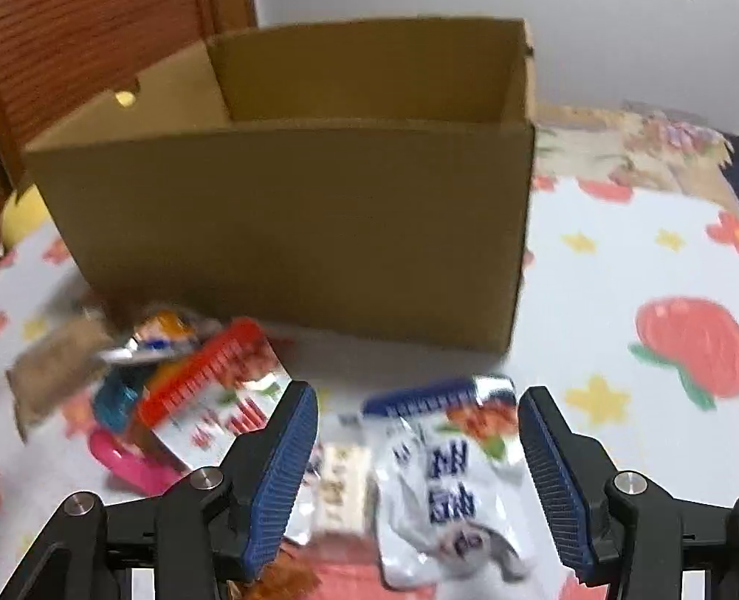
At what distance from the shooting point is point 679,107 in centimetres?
152.6

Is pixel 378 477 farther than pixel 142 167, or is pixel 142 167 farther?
pixel 142 167

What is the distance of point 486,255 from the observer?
0.18 meters

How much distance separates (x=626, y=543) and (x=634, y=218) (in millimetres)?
291

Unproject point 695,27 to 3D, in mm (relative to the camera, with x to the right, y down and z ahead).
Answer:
(1320, -1121, 1258)

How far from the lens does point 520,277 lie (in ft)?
0.60

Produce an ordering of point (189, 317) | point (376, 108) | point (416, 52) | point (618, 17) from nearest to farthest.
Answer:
point (189, 317) < point (416, 52) < point (376, 108) < point (618, 17)

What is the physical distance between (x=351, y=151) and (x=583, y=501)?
135mm

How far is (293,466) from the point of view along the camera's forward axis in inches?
3.91

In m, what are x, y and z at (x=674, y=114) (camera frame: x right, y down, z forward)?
(1.340, -0.820, 1.558)

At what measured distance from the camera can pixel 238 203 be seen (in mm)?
194

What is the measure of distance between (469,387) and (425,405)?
0.068 feet

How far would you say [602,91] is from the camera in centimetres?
165.0

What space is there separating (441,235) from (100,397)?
0.648 ft

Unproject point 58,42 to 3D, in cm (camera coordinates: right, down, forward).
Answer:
(-67.9, -52.0, 67.7)

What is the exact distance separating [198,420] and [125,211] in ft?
0.41

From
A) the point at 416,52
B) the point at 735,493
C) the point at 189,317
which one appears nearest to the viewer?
the point at 735,493

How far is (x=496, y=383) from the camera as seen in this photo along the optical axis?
19.2 centimetres

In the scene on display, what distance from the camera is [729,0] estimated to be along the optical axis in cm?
109.0

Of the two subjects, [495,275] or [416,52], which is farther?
[416,52]

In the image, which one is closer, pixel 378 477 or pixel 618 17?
pixel 378 477

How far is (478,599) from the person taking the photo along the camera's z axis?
0.14 meters

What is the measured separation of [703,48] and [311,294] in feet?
6.74
